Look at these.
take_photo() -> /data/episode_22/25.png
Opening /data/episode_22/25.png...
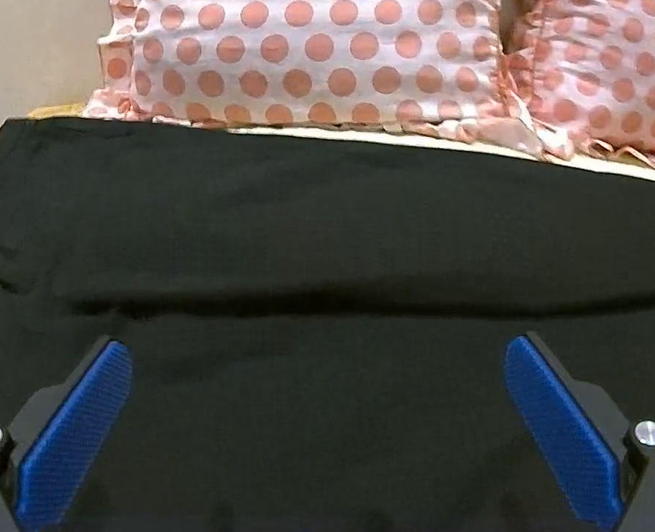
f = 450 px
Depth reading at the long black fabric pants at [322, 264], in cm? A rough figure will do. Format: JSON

{"estimate_cm": 25}

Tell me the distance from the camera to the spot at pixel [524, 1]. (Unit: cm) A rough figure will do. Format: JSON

{"estimate_cm": 46}

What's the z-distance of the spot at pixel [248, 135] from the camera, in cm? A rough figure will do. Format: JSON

{"estimate_cm": 40}

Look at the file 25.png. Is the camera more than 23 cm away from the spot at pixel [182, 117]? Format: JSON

{"estimate": true}

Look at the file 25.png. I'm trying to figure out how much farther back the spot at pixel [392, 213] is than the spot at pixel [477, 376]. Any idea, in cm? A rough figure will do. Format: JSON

{"estimate_cm": 8}

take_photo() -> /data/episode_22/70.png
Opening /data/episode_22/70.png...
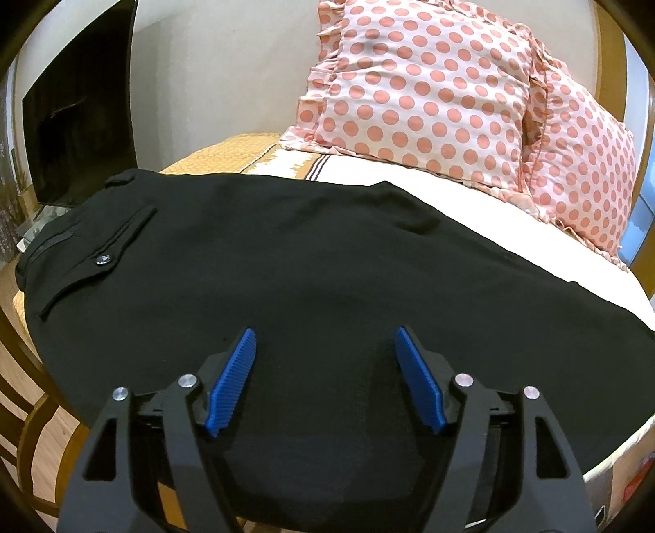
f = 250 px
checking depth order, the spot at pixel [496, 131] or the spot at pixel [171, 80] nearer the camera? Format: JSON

{"estimate": "spot at pixel [496, 131]"}

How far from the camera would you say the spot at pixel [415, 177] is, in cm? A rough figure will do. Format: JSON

{"estimate_cm": 36}

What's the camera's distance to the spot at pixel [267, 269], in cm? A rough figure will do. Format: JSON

{"estimate_cm": 14}

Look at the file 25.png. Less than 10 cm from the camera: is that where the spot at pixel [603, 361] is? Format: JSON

{"estimate": false}

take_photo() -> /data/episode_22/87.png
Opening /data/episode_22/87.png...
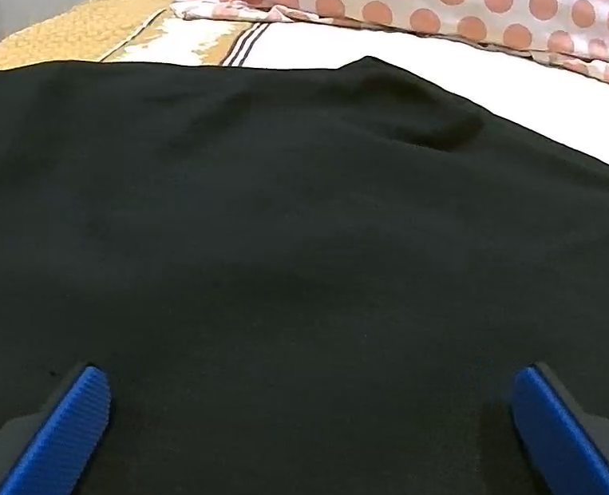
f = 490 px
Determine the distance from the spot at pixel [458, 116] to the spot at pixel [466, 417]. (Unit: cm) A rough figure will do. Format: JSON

{"estimate_cm": 15}

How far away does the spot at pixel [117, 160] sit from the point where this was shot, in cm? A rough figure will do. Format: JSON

{"estimate_cm": 16}

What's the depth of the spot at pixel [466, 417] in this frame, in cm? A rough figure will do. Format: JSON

{"estimate_cm": 11}

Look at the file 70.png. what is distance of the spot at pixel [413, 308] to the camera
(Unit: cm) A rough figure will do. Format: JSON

{"estimate_cm": 14}

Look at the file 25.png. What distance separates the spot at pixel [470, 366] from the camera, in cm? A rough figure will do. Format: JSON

{"estimate_cm": 21}

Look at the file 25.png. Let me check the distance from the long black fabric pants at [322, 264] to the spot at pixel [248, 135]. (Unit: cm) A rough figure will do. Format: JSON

{"estimate_cm": 20}

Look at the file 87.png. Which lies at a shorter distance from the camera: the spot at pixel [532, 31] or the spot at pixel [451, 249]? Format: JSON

{"estimate": "spot at pixel [451, 249]"}

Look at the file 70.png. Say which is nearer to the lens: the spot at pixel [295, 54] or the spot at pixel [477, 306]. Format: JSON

{"estimate": "spot at pixel [477, 306]"}

